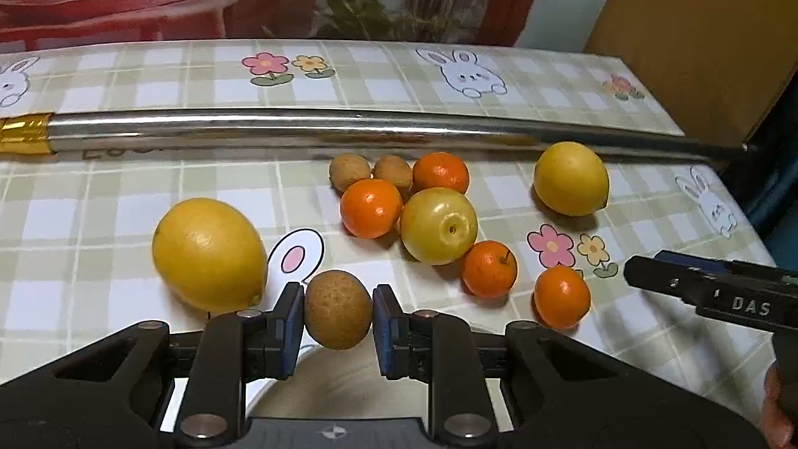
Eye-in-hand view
Question: Find the long steel pole. Give the pixel, then the depth in centimetres.
Answer: (315, 127), 29.7 centimeters

Question: Point to a large yellow lemon.
Answer: (210, 254)

Question: is there a pale plate here
Answer: yes

